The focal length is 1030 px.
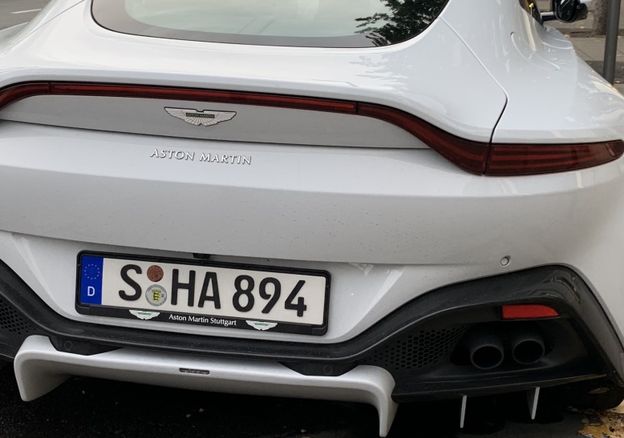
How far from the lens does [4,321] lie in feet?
8.55

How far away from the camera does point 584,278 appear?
2.56m

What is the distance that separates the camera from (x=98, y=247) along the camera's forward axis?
98.3 inches

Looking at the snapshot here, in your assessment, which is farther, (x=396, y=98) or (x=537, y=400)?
(x=537, y=400)

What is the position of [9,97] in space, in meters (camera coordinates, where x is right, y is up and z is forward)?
(-0.74, 0.30, 2.50)

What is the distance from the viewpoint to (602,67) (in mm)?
10555

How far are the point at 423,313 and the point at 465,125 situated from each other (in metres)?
0.45

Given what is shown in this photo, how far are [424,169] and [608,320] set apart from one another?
661mm

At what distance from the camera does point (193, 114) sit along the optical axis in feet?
7.83

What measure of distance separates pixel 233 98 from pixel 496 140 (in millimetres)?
608

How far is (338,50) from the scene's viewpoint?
256 cm

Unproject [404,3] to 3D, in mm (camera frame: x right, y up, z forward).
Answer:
(260, 605, 2883)

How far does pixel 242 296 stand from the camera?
2474mm

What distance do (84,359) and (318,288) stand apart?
60 centimetres

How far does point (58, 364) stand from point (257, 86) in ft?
2.80

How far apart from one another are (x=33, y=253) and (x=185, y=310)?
1.34ft

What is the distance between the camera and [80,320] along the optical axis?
8.32ft

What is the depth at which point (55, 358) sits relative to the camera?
8.28 ft

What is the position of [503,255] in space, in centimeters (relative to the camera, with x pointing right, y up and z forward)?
(44, -8, 243)
